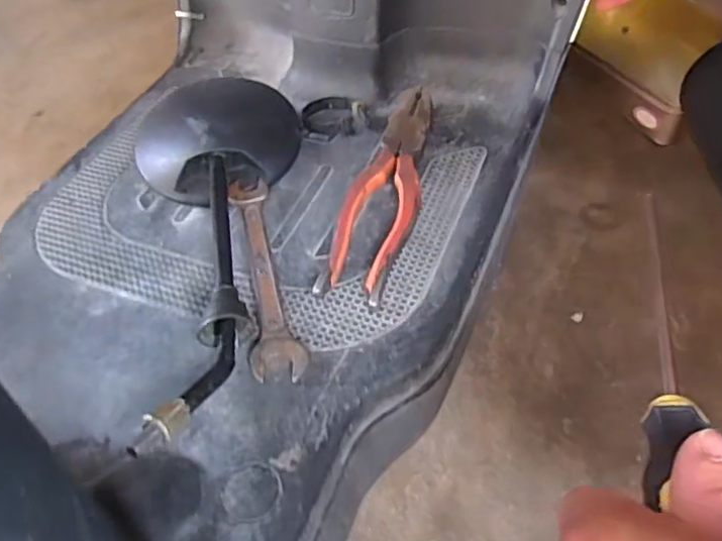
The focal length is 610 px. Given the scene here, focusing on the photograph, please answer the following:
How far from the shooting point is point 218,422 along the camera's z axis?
293 mm

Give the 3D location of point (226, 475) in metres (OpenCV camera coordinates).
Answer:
(-0.060, 0.092, 0.276)

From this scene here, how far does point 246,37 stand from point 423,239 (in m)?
0.273

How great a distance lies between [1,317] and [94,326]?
52 millimetres

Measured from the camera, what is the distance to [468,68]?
468 millimetres

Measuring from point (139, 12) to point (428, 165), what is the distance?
3.131ft

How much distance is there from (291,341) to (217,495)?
8.2cm

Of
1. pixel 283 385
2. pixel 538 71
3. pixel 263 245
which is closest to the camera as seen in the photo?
pixel 283 385

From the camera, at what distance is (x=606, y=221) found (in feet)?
2.441

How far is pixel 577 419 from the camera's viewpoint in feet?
1.974

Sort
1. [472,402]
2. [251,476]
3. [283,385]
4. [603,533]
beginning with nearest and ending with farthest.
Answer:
[603,533]
[251,476]
[283,385]
[472,402]

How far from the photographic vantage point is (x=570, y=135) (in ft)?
2.767

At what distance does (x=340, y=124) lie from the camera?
1.408 feet

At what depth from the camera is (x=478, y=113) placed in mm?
451

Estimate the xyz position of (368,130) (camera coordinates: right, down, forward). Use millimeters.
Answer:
(5, -99, 433)

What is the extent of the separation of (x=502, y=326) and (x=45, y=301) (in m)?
0.466

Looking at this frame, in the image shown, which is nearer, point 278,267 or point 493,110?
point 278,267

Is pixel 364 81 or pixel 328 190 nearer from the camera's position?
pixel 328 190

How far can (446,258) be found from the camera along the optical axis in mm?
354

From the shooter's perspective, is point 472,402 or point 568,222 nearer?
point 472,402

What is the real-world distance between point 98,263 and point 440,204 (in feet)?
0.694

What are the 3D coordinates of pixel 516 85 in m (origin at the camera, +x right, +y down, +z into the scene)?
(0.116, -0.138, 0.451)

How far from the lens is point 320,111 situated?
0.456 m
